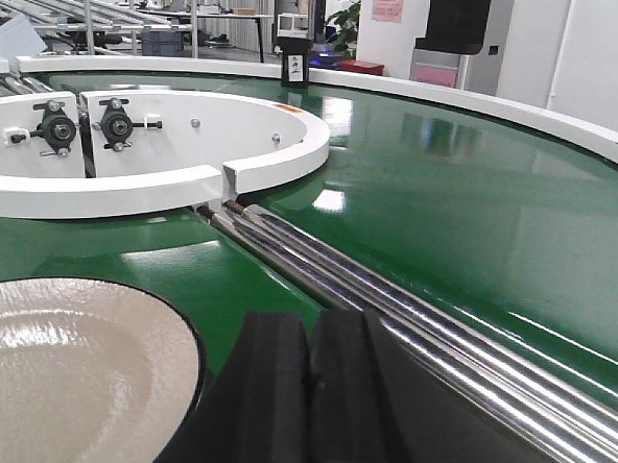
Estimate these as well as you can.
Work out how much farther the point at (417, 338) lies from the camera than the point at (521, 437) does. Give it in cm.
Answer: 7.6cm behind.
Less than 70cm between the lens and the point at (367, 79)? True or false?
Answer: False
What's farther from the viewpoint: the point at (9, 141) or the point at (517, 45)?
Answer: The point at (517, 45), it's more distant.
So which is further, the point at (114, 115) or the point at (183, 196)?
Answer: The point at (114, 115) is further away.
So how far is the point at (521, 437) from the point at (114, 115)? Give it in cm.
Answer: I get 91.2cm.
